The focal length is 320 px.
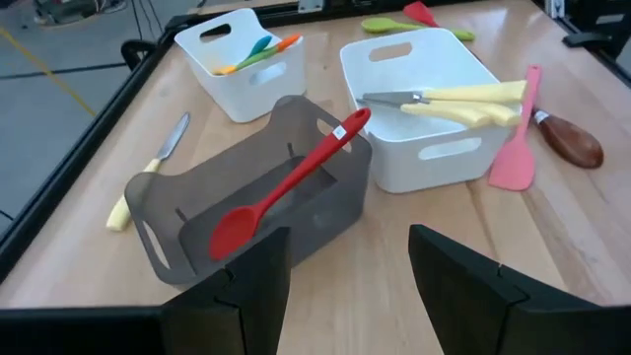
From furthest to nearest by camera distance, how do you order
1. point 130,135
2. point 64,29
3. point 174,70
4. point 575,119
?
point 64,29
point 174,70
point 130,135
point 575,119

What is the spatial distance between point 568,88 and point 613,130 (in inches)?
3.43

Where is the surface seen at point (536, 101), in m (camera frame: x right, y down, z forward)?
(0.281, -0.102, 0.405)

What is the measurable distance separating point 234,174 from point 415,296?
0.22 metres

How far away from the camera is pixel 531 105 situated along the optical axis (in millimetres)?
378

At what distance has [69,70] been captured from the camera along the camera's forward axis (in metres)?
2.78

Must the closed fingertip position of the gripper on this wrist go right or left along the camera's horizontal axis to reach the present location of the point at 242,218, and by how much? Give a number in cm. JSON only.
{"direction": "left", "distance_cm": 8.3}

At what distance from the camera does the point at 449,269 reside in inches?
3.08

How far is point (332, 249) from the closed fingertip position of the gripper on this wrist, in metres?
0.20

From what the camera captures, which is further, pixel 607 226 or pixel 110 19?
pixel 110 19

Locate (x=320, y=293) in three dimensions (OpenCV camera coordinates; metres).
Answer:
(0.002, 0.098, 0.279)

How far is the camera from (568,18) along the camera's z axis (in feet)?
1.75

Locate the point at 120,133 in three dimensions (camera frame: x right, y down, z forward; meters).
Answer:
(-0.303, -0.073, 0.486)

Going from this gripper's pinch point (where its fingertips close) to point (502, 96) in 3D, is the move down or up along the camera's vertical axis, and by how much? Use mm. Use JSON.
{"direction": "up", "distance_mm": 92}

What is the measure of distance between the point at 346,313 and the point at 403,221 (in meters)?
0.11

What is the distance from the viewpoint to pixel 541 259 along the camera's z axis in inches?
10.66

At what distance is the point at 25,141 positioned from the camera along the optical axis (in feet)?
7.02

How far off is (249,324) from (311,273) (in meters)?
0.23

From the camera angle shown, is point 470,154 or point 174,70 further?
point 174,70

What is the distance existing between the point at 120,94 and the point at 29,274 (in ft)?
1.06

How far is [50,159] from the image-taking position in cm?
197.1

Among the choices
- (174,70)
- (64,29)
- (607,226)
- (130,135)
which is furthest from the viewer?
(64,29)

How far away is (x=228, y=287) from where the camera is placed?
65mm

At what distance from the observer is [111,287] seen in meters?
0.31

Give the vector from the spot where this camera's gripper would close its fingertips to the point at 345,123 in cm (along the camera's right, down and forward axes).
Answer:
(1.4, -7.0, 17.4)

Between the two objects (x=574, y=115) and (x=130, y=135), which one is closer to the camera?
(x=574, y=115)

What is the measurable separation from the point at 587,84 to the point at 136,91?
0.69 m
